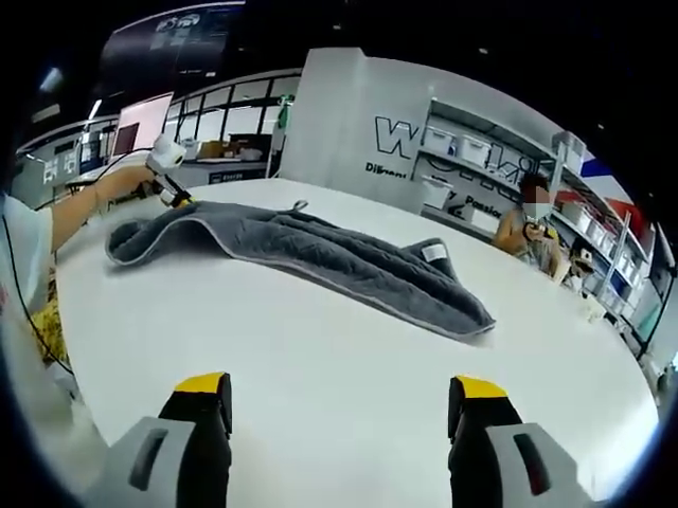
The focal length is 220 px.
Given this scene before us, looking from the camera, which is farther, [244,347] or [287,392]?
[244,347]

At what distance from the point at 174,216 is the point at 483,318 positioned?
520 millimetres

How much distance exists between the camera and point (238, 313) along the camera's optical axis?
0.219 metres

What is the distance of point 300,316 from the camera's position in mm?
237

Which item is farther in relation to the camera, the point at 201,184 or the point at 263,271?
the point at 201,184

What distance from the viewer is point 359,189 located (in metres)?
2.539

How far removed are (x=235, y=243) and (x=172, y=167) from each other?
0.248 metres

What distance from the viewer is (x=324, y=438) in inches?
4.94

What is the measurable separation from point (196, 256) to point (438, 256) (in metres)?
0.426

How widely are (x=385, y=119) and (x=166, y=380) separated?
283.0cm

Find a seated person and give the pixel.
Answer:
(530, 231)

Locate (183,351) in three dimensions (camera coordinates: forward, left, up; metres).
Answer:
(0.156, 0.142, -0.073)

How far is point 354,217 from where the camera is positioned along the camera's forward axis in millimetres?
664

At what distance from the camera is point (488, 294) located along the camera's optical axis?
38.7 cm

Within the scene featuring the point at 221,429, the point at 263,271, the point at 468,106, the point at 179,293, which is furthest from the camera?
the point at 468,106

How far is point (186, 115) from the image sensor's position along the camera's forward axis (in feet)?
10.807

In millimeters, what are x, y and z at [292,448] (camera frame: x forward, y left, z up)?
(114, 32, -121)

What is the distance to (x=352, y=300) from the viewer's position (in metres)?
0.285
